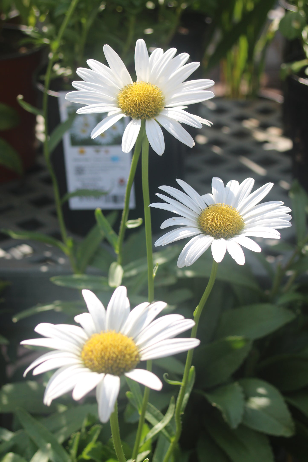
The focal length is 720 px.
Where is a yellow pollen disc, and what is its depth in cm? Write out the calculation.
Position in the image: (110, 353)
Edges: (81, 351), (138, 355)
Apparent size = sqrt((138 - 81)^2 + (355 - 351)^2) = 57 px
Actual size: about 2.7 cm
Distance from the camera = focal length * actual size / apparent size = 720 * 2.7 / 57 = 34.1 cm
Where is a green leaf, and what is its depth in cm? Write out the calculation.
Position in the image: (253, 320)
Edges: (218, 326), (293, 314)
Apparent size = sqrt((293 - 218)^2 + (326 - 314)^2) = 76 px
Actual size: about 5.9 cm
Distance from the camera = focal length * actual size / apparent size = 720 * 5.9 / 76 = 55.9 cm
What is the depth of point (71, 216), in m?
0.653
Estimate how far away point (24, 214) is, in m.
0.698
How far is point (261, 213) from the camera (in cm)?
38.6
